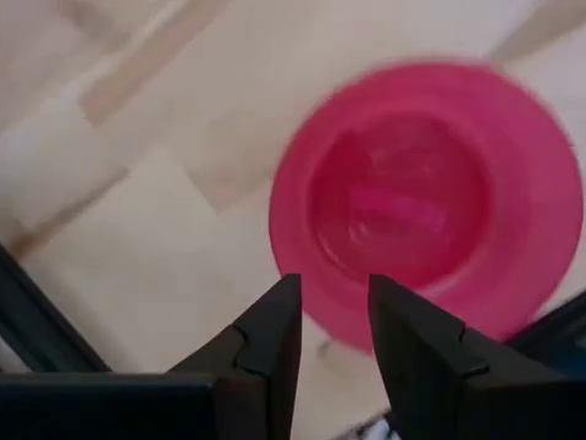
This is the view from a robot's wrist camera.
Operator: camera to the spot at pixel [173, 271] distance pls
Tell me briefly.
Robot: The depth of the spot at pixel [173, 271] is 22.1 cm.
Operator: From the camera, how far is the spot at pixel [425, 141]? Use a full sentence.
Robot: The spot at pixel [425, 141] appears at a camera distance of 19.7 cm.
Operator: Distance, the spot at pixel [173, 271] to the spot at pixel [331, 362]? Use a full sentence.
Robot: In the real scene, the spot at pixel [173, 271] and the spot at pixel [331, 362] are separated by 10.4 cm, point to point.
Operator: Which one is more in the foreground, the spot at pixel [267, 153] or the spot at pixel [294, 355]? Use a full sentence.
Robot: Of the two, the spot at pixel [267, 153] and the spot at pixel [294, 355], the one nearest the camera is the spot at pixel [294, 355].
Operator: From this vantage point, how far off is the spot at pixel [331, 362]? Use a full sentence.
Robot: Judging by eye, the spot at pixel [331, 362] is 22.8 cm from the camera.
Operator: The spot at pixel [18, 163] is how far from the camera? Use a full sentence.
Robot: The z-distance from the camera to the spot at pixel [18, 163] is 21.3 cm.
Operator: Distance of the spot at pixel [335, 210] from the lens? Tell me briefly.
Robot: The spot at pixel [335, 210] sits 20.8 cm from the camera.
